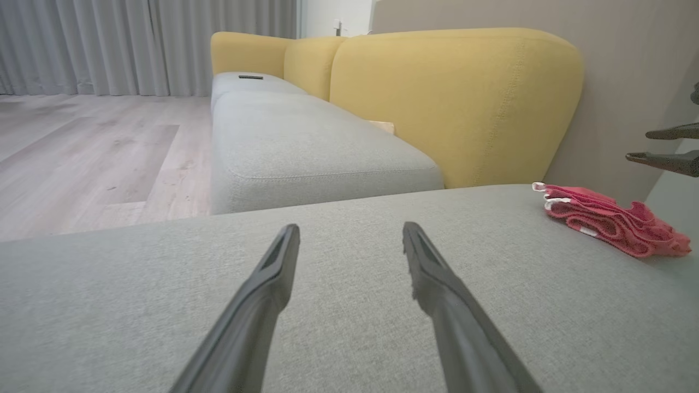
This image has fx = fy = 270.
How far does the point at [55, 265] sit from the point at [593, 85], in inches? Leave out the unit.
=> 42.4
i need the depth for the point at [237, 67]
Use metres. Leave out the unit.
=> 2.384
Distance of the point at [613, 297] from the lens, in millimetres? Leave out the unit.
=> 246
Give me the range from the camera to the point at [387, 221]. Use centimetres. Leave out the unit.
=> 32.8
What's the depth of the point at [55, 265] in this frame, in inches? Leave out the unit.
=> 8.5
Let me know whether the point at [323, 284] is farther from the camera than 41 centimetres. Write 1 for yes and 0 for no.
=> 0
